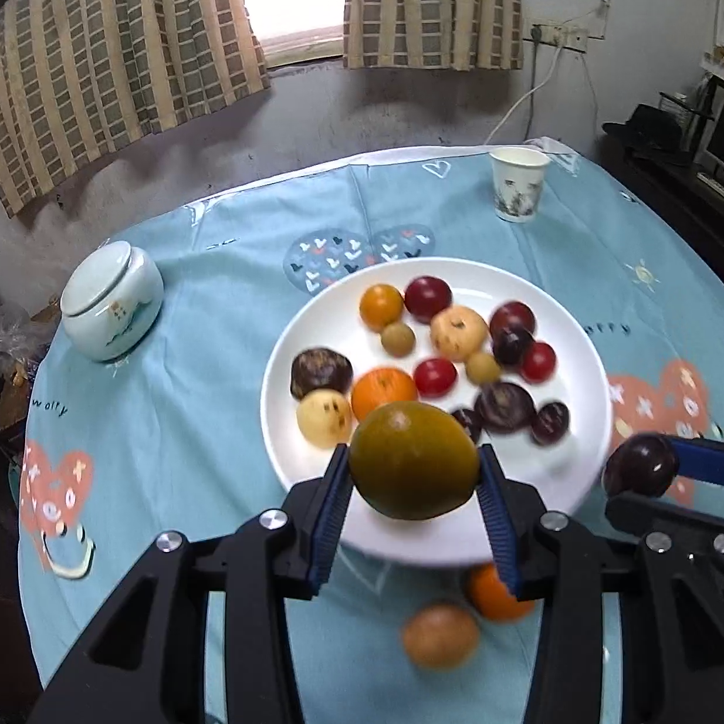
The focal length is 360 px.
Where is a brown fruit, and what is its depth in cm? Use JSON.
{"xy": [440, 635], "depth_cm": 15.7}
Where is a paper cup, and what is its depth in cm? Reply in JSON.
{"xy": [517, 184], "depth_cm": 36.6}
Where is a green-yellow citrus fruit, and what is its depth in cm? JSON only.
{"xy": [412, 460], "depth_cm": 10.1}
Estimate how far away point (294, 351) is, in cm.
27.0
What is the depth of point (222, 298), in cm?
33.9
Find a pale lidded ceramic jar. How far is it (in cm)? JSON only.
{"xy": [111, 301], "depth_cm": 25.8}
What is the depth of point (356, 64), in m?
0.600
